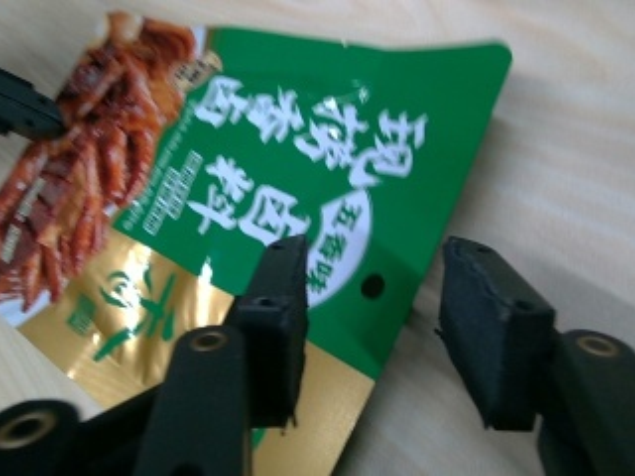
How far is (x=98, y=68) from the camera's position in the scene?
0.225 metres

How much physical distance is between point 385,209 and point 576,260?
0.187 ft

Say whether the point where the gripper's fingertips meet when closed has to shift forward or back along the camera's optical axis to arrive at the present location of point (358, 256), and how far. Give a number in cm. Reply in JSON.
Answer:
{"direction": "forward", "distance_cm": 2.1}

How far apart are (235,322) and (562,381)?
5.1 centimetres

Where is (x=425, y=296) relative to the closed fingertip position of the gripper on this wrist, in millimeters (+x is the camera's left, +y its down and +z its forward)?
(-21, 12, 23)

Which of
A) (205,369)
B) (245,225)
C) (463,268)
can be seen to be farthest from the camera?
(245,225)

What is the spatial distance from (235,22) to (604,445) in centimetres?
22.0

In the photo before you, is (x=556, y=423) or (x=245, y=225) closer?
(x=556, y=423)

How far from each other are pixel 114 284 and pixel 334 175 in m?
0.100

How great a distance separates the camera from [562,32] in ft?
0.471

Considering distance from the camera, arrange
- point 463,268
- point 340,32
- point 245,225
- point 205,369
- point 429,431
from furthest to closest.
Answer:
point 340,32, point 245,225, point 429,431, point 463,268, point 205,369

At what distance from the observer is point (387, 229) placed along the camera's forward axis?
0.434 ft

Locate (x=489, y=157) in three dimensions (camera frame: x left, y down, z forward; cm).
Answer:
(-5.7, -2.7, 14.0)

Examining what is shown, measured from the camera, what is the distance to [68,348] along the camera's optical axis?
178 mm

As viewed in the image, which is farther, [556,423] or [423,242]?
[423,242]

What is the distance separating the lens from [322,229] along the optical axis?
143 mm

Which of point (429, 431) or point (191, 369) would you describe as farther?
point (429, 431)

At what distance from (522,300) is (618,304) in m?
0.067

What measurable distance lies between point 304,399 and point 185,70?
0.496 ft

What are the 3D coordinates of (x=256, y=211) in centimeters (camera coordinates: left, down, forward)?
(2.2, -1.0, 15.7)

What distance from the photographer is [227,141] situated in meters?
0.171

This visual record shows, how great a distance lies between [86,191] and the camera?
194mm

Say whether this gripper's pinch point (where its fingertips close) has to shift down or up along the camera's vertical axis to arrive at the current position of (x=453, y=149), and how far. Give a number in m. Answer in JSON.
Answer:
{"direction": "up", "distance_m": 0.034}

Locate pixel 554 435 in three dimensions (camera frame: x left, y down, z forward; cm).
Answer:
(-3.6, 3.0, 6.4)

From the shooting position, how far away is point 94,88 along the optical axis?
0.216 meters

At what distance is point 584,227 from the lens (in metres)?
0.123

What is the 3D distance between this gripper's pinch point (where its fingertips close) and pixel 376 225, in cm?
2.5
